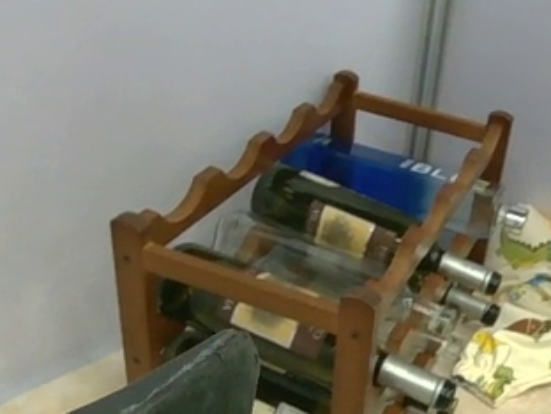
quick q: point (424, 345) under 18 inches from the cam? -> no
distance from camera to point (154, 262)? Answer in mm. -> 664 millimeters or so.
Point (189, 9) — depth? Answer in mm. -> The depth is 823 millimeters.
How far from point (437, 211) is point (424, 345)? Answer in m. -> That's roughly 0.217 meters.
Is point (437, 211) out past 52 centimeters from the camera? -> yes
